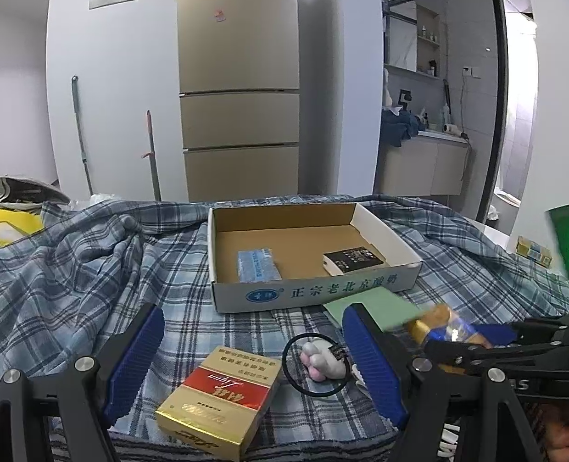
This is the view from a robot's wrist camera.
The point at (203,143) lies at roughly 114 centimeters from the camera.
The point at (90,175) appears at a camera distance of 145 centimeters.
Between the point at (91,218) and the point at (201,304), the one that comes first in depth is the point at (201,304).
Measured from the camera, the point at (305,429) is 16 centimeters away.
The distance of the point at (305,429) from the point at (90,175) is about 186 centimeters.
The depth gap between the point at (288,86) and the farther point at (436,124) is 75 centimeters.
